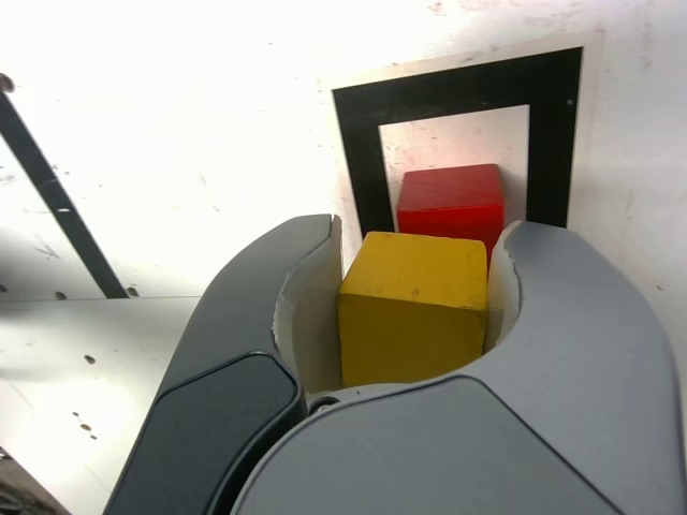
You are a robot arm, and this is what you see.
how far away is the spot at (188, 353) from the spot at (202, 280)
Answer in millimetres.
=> Best guess: 194 millimetres.
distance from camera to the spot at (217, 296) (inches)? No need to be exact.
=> 3 inches, roughly.
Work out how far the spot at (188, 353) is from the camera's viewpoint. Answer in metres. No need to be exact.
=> It's 0.08 metres away.
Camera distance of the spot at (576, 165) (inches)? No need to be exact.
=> I'd say 7 inches.
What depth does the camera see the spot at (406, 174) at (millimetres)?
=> About 192 millimetres from the camera.
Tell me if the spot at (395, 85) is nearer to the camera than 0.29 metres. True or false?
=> True.
